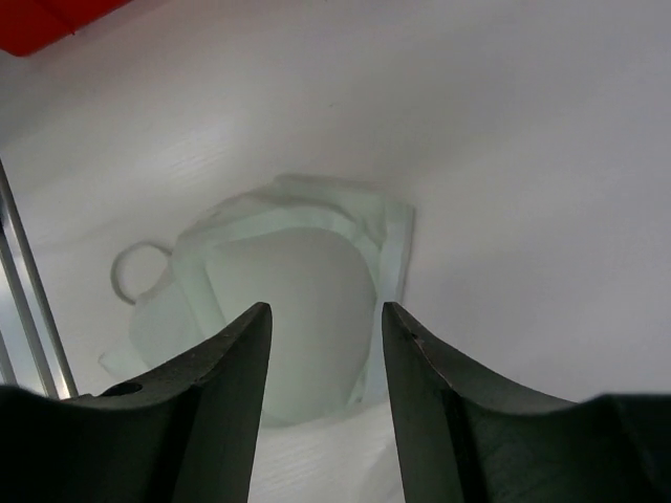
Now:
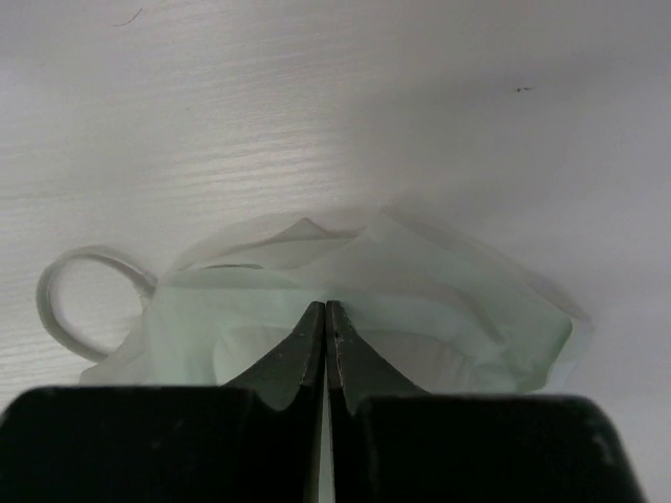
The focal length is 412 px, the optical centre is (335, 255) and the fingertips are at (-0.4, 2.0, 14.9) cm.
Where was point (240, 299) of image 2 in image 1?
[215, 233]
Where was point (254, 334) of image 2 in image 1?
[224, 246]
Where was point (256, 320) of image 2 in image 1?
[224, 239]
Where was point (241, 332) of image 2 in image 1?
[218, 247]
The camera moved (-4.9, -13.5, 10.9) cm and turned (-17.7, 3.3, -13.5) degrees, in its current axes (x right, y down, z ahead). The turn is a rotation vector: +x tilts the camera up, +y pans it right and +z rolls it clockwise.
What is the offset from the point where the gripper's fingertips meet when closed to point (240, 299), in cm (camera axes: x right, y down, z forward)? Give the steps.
Match in image 1: (215, 233)
Lens distortion: small
Without the rotation = (215, 233) rotated by (17.7, -3.3, 13.5) degrees = (203, 64)
Parallax in y = 64 − 299 = -235 px
Pixels from centre = 64 − 255 = -191 px
Depth = (focal length × move down − pixels from centre × move ahead) / parallax = (412 × (-13.5) − (-191) × 10.9) / (-235) = (-5562 − (-2081.9)) / (-235) = -3480.1 / (-235) = 14.8 cm
Right of the camera = (x − centre x) × depth / focal length = (240 − 335) × 14.8 / 412 = -3.4 cm
Down from the camera = (y − centre y) × depth / focal length = (299 − 255) × 14.8 / 412 = 1.6 cm
From the fingertips = (right, down, depth) − fingertips = (-3.4, 1.6, 14.8) − (-0.4, 2.0, 14.9) = (-3.0, -0.4, -0.1) cm
Is that point where the fingertips would close? maybe
